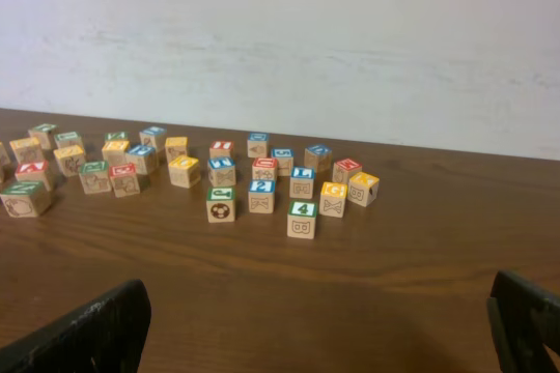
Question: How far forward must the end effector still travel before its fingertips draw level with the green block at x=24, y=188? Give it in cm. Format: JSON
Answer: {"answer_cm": 26.1}

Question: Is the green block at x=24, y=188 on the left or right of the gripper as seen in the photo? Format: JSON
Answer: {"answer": "left"}

